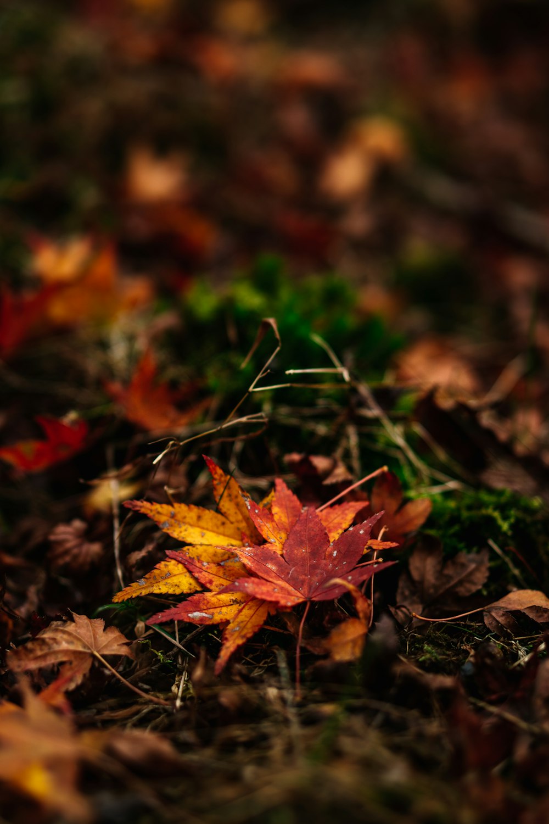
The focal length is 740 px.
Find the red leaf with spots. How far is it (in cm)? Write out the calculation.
Pixel: (306, 563)
Opposite edges: (220, 590), (393, 562)
Size in pixels = sqrt((393 - 220)**2 + (590 - 562)**2) = 175 px
Actual size ~ 6.1 cm
Distance = focal length * actual size / size in pixels = 740 * 6.1 / 175 = 25.8 cm
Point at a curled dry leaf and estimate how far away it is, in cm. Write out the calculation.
Pixel: (69, 649)
Opposite edges: (8, 662), (127, 639)
Size in pixels = sqrt((127 - 8)**2 + (662 - 639)**2) = 121 px
Actual size ~ 4.2 cm
Distance = focal length * actual size / size in pixels = 740 * 4.2 / 121 = 25.7 cm
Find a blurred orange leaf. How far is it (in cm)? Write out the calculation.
Pixel: (153, 399)
Opposite edges: (110, 382), (195, 419)
Size in pixels = sqrt((195 - 110)**2 + (419 - 382)**2) = 93 px
Actual size ~ 4.3 cm
Distance = focal length * actual size / size in pixels = 740 * 4.3 / 93 = 34.2 cm
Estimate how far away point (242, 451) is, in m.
0.345
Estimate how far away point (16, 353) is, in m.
0.401
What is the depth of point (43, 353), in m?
0.405
